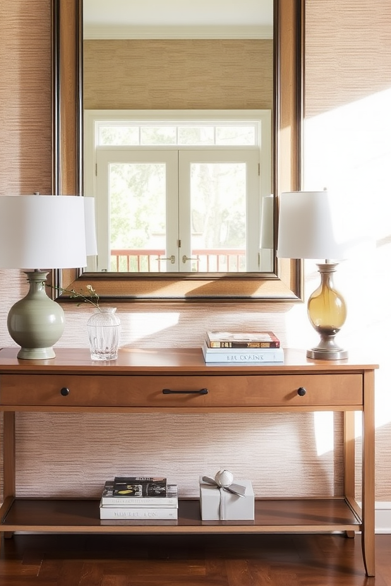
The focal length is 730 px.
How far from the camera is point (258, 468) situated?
3.24 metres

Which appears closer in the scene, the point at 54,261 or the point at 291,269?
the point at 54,261

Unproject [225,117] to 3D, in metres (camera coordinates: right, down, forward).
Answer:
(0.13, -0.74, 3.05)

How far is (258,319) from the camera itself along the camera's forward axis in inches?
125

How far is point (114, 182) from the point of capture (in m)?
3.06

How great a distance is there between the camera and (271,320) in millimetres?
3183

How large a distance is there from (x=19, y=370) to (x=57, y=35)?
1.40m

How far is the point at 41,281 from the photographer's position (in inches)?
111

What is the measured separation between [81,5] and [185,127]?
2.24ft

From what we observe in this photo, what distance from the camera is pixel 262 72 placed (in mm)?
3053

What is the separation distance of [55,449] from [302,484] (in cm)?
108

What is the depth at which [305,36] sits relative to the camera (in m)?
3.07

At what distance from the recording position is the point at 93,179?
121 inches

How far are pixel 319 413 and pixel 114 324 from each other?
39.9 inches

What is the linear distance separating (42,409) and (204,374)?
62 cm

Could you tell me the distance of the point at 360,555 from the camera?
3.03 meters

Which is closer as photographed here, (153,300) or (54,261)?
(54,261)

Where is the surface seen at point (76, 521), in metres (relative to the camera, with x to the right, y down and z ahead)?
(-0.46, 0.88, 2.90)

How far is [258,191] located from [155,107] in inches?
22.1

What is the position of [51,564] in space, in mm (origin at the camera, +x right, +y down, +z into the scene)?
(-560, 1050, 2908)
